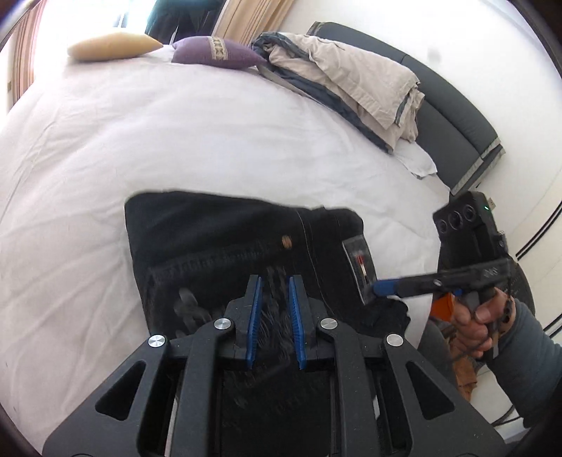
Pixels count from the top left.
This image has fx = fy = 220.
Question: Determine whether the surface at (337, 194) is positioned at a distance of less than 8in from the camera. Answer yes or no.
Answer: no

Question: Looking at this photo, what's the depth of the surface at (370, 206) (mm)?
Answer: 414mm

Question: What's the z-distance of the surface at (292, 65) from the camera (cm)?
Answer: 93.8cm

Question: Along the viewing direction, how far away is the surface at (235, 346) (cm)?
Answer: 6.8cm

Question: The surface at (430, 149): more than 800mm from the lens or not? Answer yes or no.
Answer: yes

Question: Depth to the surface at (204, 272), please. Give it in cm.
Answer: 13.5cm

